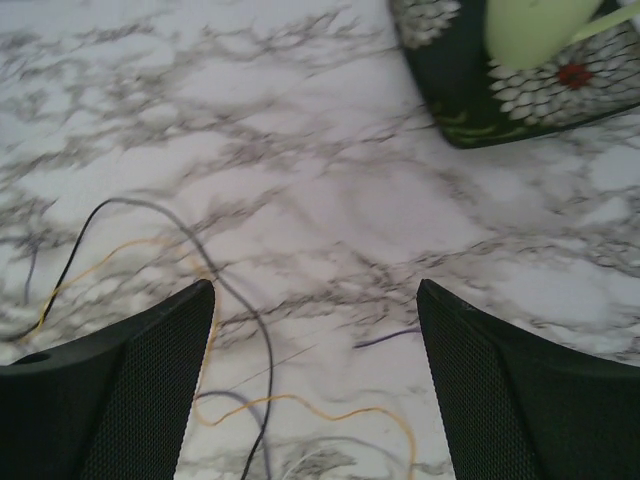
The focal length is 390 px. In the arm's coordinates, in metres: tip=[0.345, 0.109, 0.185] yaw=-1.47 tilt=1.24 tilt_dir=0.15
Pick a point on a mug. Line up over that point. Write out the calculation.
Mug: at (525, 30)
Going straight down, the gripper lands at: (347, 340)
Gap right in the picture ≈ 0.152 m
Gap up in the picture ≈ 0.230 m
Picture right, in the arm's axes = (cos(yaw), sin(yaw)) = (cos(-1.47), sin(-1.47)) = (0.101, -0.995)
Picture up, in the arm's axes = (-sin(yaw), cos(yaw)) = (0.995, 0.101)
Move = gap right * picture right + gap up * picture up = 0.152 * (0.101, -0.995) + 0.230 * (0.995, 0.101) = (0.244, -0.128) m
Target = tip + move = (0.345, 0.109) + (0.244, -0.128) = (0.589, -0.019) m
Distance to move = sqrt(0.244^2 + (-0.128)^2) = 0.276 m
Lined up before the move (within 0.02 m)? 0.276 >= 0.02, so no
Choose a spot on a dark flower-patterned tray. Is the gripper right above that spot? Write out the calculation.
Dark flower-patterned tray: at (483, 104)
Going straight down, the gripper lands at: (347, 340)
Gap right in the picture ≈ 0.127 m
Gap up in the picture ≈ 0.201 m
Picture right, in the arm's axes = (cos(yaw), sin(yaw)) = (cos(-1.47), sin(-1.47)) = (0.101, -0.995)
Picture up, in the arm's axes = (-sin(yaw), cos(yaw)) = (0.995, 0.101)
Move = gap right * picture right + gap up * picture up = 0.127 * (0.101, -0.995) + 0.201 * (0.995, 0.101) = (0.213, -0.106) m
Target = tip + move = (0.345, 0.109) + (0.213, -0.106) = (0.558, 0.003) m
Distance to move = sqrt(0.213^2 + (-0.106)^2) = 0.238 m
Lined up (within 0.02 m)? 0.238 >= 0.02, so no
